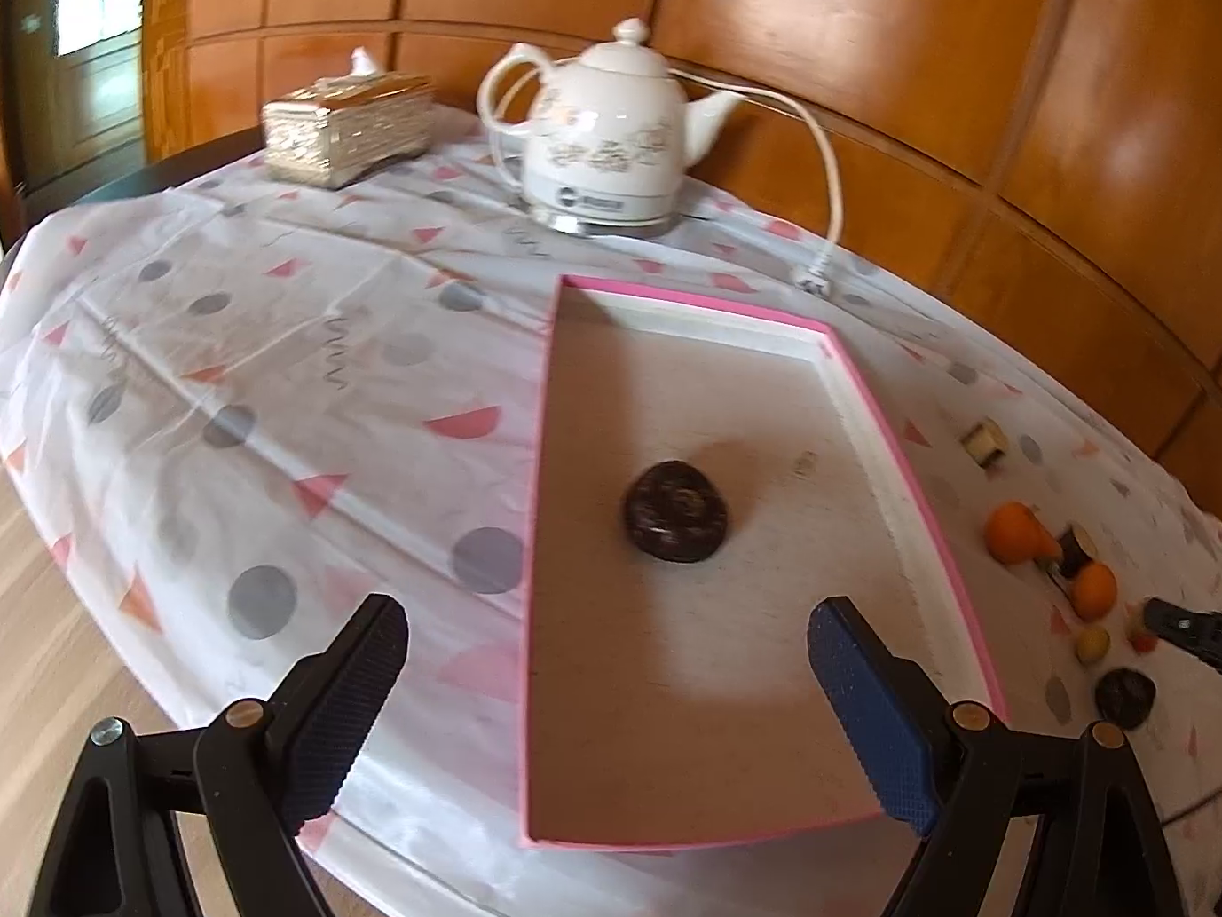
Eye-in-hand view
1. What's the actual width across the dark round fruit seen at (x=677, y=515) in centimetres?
4.3 centimeters
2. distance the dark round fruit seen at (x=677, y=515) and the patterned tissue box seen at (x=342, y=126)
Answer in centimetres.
49.2 centimeters
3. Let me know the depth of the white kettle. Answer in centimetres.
39.2 centimeters
